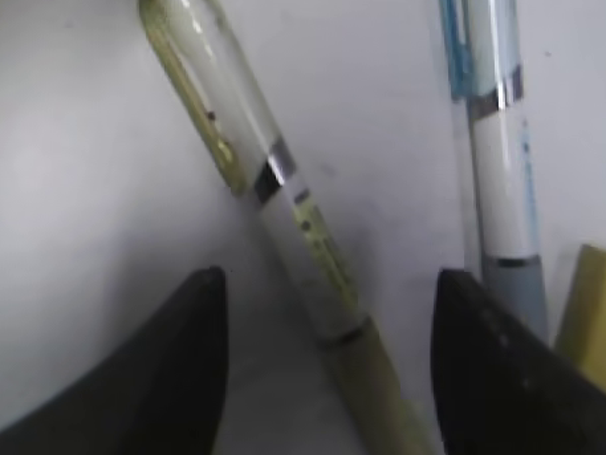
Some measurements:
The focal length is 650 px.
Lining my fingers up with the blue pen at (x=491, y=131) takes a sideways move of 0.037 metres right.
Relative to the gripper, the beige pen at (x=277, y=207) is on the left.
The beige pen at (x=277, y=207) lies at roughly 0.137 metres from the camera.
The depth of the blue pen at (x=491, y=131) is 0.149 metres.
